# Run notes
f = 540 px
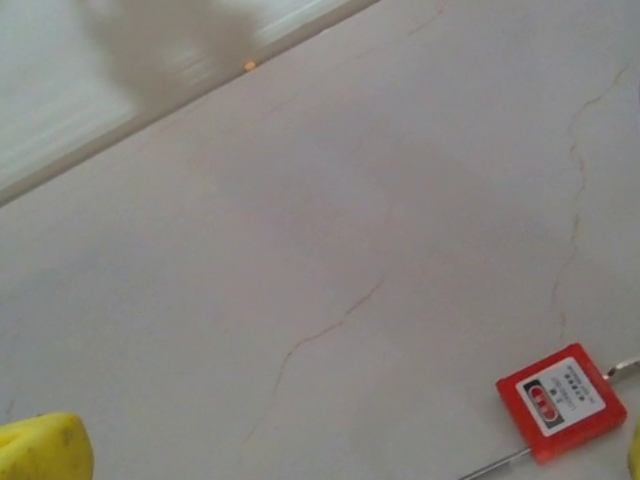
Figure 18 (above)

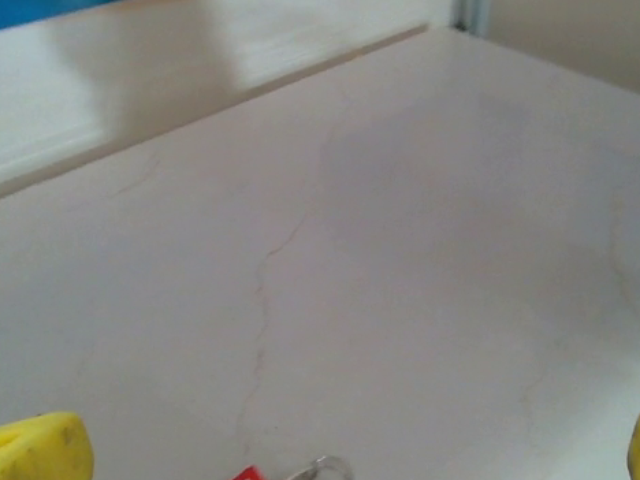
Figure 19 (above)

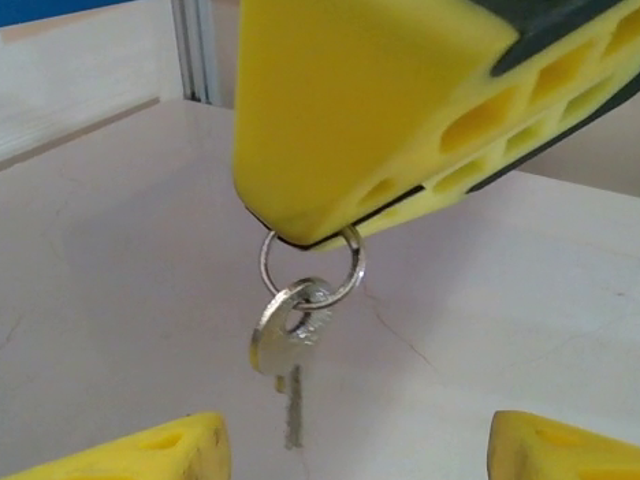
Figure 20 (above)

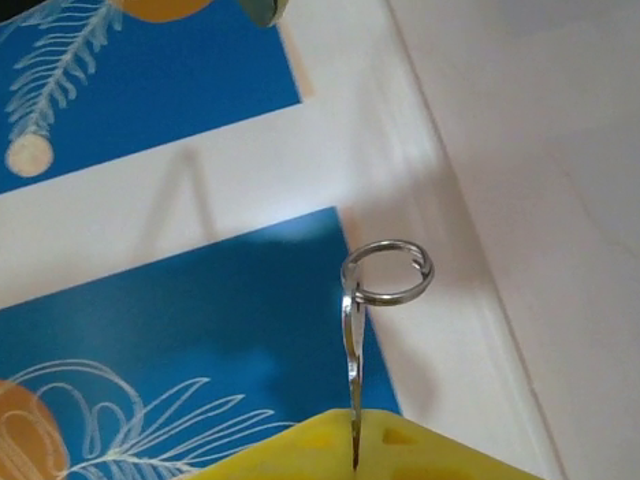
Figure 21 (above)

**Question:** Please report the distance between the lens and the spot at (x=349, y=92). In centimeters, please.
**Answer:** Around 60.3 centimeters

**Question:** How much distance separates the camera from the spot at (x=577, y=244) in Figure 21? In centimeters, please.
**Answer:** Around 32.6 centimeters

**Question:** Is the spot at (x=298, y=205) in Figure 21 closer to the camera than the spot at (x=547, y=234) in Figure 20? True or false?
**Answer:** False

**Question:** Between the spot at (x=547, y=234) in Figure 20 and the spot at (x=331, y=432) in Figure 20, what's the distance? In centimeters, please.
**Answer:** Around 28.6 centimeters

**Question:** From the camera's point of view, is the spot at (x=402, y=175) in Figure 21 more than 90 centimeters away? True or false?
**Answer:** False

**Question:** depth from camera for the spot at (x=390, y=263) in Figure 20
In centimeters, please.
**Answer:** Around 43.6 centimeters

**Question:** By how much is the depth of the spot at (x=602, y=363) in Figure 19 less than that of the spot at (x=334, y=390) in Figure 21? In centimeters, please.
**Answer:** 21.7 centimeters

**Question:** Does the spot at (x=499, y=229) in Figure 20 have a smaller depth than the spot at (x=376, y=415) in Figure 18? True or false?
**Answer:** False

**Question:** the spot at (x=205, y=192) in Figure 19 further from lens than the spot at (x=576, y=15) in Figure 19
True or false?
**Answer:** False

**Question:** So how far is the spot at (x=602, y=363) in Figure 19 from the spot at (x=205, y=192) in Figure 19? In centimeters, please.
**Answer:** Around 34.5 centimeters

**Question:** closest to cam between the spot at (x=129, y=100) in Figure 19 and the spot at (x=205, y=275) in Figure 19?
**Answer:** The spot at (x=205, y=275) in Figure 19

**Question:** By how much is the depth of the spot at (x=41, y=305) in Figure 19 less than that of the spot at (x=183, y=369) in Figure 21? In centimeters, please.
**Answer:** 16.2 centimeters

